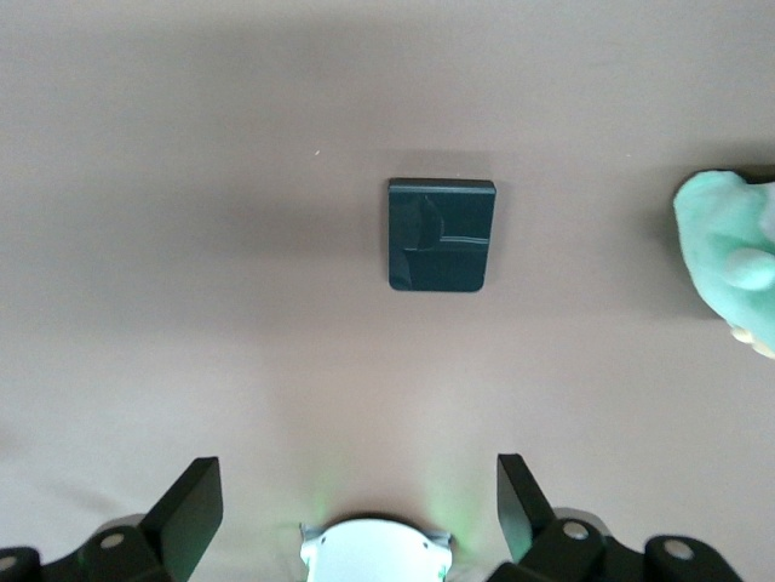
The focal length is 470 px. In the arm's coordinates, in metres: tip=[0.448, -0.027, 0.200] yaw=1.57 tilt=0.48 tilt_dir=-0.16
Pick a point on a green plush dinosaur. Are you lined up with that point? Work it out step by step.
Green plush dinosaur: pixel (724, 215)
Where the gripper would land: (394, 224)
Offset right in the image: about 0.192 m
Offset up in the image: about 0.029 m
Image right, in the arm's axes = (cos(yaw), sin(yaw)) = (cos(1.57), sin(1.57)) = (0.001, 1.000)
Image up, in the arm's axes = (-sin(yaw), cos(yaw)) = (-1.000, 0.001)
Move = offset right * image right + offset up * image up = 0.192 * (0.001, 1.000) + 0.029 * (-1.000, 0.001) = (-0.029, 0.192) m
Goal = tip + move = (0.448, -0.027) + (-0.029, 0.192) = (0.419, 0.165) m
Length of the move = sqrt((-0.029)^2 + 0.192^2) = 0.194 m
Lined up (within 0.02 m)? 0.194 >= 0.02, so no
